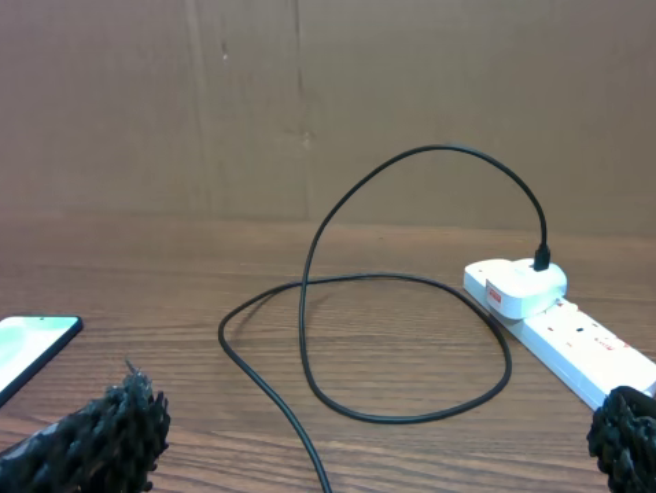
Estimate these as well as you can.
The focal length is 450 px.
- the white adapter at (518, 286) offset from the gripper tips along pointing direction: 265 mm
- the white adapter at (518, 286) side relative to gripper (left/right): right
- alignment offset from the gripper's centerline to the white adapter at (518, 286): right by 109 mm / down by 122 mm
